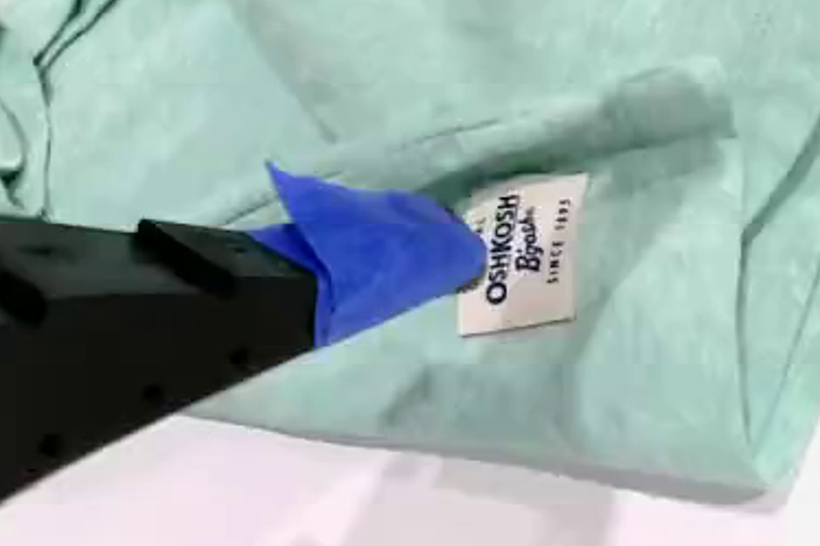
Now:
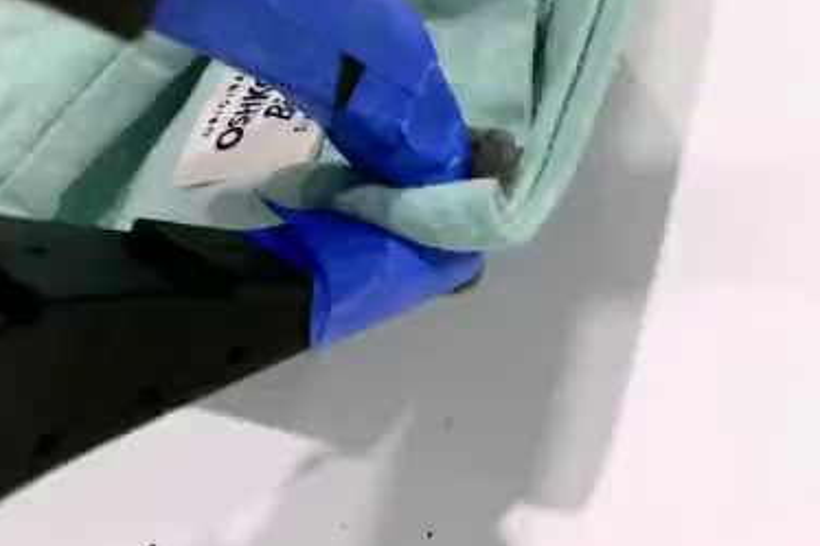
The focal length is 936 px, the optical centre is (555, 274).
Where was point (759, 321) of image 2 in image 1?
out of view
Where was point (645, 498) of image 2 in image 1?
out of view
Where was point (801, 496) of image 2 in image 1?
out of view
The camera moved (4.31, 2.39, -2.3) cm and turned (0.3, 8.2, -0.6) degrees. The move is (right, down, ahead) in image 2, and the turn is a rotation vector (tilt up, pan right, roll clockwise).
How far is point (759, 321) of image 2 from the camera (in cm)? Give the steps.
Match in image 1: out of view, so can't triangulate
Depth ≈ 13.3 cm
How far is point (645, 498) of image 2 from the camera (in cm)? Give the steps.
Match in image 1: out of view, so can't triangulate
Depth ≈ 13.0 cm
